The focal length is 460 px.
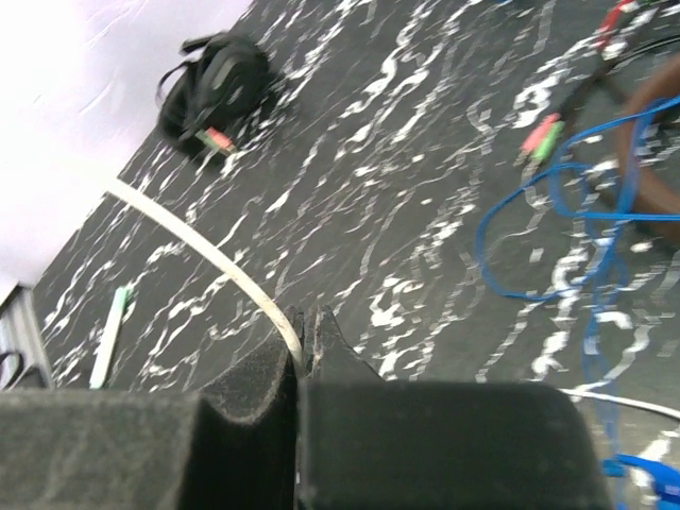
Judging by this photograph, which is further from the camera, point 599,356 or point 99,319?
point 99,319

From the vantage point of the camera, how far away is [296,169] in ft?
1.62

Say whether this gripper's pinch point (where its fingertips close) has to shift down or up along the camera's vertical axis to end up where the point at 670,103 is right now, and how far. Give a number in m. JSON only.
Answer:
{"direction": "up", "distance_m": 0.108}

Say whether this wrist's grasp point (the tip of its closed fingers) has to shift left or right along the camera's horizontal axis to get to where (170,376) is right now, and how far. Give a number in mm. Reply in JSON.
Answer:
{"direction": "left", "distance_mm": 159}

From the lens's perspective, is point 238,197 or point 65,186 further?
point 65,186

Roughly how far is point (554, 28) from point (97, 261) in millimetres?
619

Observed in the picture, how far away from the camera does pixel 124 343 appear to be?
1.713 ft

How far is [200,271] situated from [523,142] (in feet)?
1.14

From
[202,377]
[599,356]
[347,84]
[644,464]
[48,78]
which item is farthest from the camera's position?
[48,78]

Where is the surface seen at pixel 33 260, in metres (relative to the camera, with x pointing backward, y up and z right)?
(-0.741, -0.010, -0.504)

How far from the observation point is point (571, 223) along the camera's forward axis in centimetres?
30.8

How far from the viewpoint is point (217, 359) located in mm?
430

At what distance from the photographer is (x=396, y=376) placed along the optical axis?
326mm

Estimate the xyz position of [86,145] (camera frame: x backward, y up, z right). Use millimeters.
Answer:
(-717, 174, -401)

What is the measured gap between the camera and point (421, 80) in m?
0.45

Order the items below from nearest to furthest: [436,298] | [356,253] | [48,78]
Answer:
[436,298] < [356,253] < [48,78]

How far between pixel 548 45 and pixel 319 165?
231 mm

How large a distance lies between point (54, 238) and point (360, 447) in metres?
0.85

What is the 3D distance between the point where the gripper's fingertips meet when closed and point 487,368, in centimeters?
18.8

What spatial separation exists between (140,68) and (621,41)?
0.66 metres

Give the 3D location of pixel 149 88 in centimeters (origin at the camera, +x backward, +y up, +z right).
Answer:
(-74.1, 27.0, -31.0)

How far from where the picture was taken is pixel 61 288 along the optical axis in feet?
2.21

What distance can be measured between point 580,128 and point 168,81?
644 mm

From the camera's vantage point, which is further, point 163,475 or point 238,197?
point 238,197

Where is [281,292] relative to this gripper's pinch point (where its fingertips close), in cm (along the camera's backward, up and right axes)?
(-27.5, -1.6, -4.4)

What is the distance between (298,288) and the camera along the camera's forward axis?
41.5 centimetres

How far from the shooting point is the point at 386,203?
0.40m
